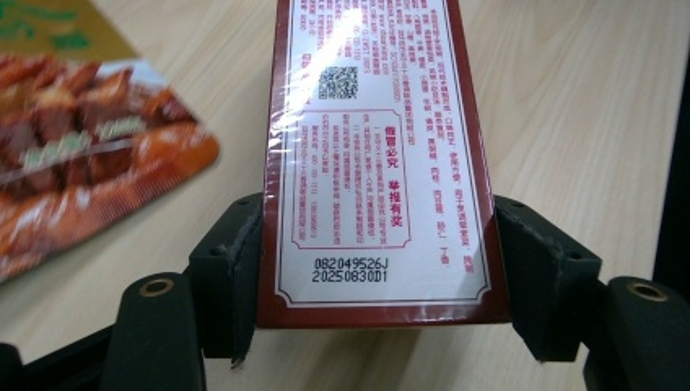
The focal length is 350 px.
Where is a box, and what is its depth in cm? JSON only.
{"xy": [381, 258], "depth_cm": 7.8}
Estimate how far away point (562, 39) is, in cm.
18.1
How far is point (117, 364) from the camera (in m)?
0.05
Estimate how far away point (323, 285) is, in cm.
7.6
